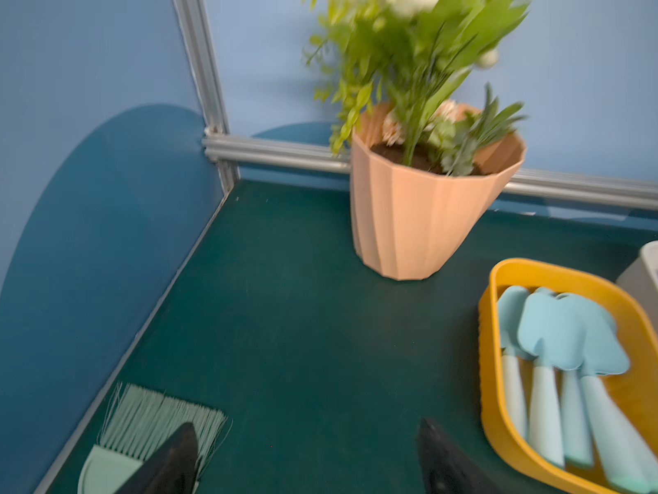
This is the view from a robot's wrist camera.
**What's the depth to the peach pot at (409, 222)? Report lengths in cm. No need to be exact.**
Looks like 33cm.

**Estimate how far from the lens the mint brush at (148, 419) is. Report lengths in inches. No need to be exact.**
Its depth is about 11in.

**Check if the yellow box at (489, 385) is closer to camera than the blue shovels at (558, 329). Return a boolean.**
true

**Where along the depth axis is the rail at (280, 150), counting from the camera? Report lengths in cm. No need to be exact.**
The camera is 48cm from the rail at (280, 150).

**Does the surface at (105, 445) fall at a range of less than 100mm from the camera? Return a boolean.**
false

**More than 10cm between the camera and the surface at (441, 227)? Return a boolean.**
true

